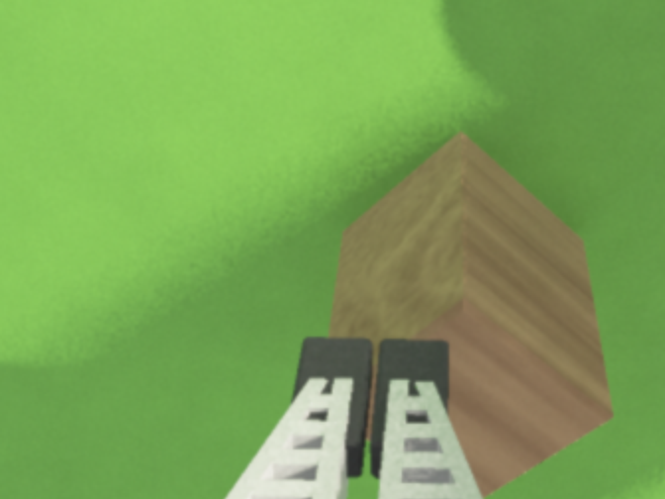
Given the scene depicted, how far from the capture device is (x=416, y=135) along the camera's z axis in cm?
19.5

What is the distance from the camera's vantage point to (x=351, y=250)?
0.653 ft

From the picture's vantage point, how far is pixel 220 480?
261mm

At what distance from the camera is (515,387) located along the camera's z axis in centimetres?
16.1

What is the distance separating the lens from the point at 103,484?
0.870 feet

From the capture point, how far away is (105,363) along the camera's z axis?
23.9cm
